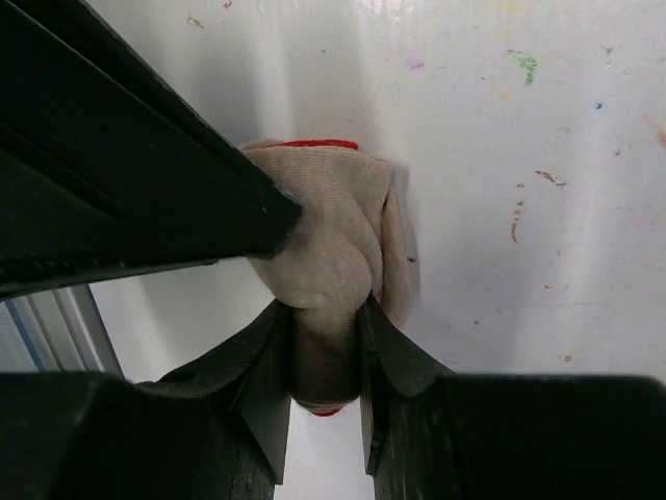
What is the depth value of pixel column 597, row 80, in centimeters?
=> 10.3 centimeters
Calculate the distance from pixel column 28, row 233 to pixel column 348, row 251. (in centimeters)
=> 7.0 centimeters
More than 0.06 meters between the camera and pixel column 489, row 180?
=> Yes
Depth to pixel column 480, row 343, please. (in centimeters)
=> 14.7 centimeters
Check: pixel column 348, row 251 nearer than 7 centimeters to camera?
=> No
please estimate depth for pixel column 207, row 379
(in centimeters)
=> 7.2 centimeters
